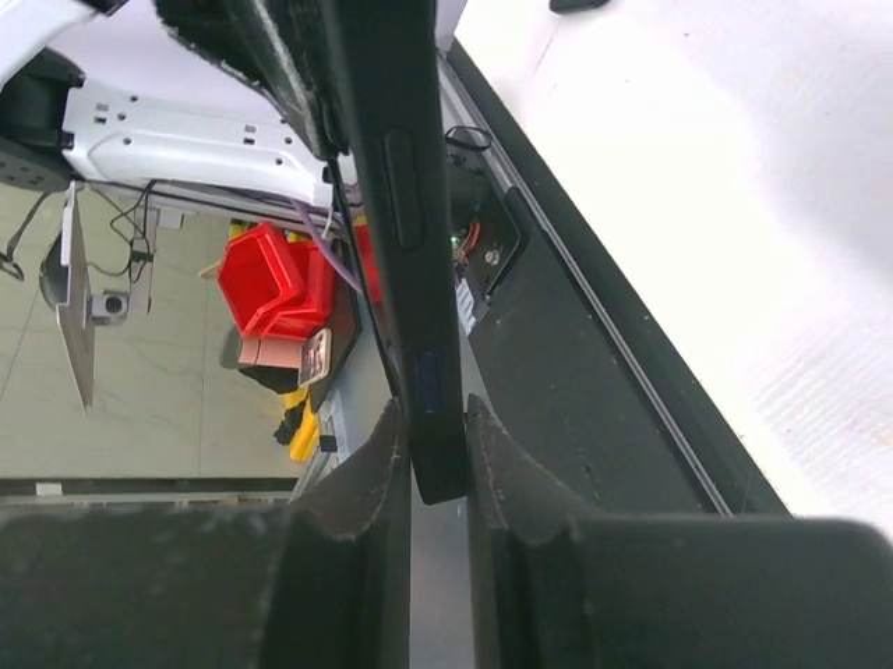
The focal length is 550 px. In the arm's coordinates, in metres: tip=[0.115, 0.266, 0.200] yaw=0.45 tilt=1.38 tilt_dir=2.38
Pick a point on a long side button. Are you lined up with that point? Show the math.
Long side button: at (401, 187)
Going straight down, the gripper lands at: (823, 438)
Offset right in the image ≈ 0.066 m, ignoring height (the point only appears left of the landing spot because of the viewpoint)
Offset up in the image ≈ 0.018 m
Image right, in the arm's axes = (cos(yaw), sin(yaw)) = (cos(0.45), sin(0.45)) = (0.900, 0.435)
Image up, in the arm's axes = (-sin(yaw), cos(yaw)) = (-0.435, 0.900)
Move = offset right × image right + offset up × image up = 0.066 × (0.900, 0.435) + 0.018 × (-0.435, 0.900) = (0.052, 0.045) m
Goal = tip + move = (0.115, 0.266) + (0.052, 0.045) = (0.167, 0.311) m
Distance to move = √(0.052² + 0.045²) = 0.069 m
Lined up (within 0.02 m)? 0.069 ≥ 0.02, so no
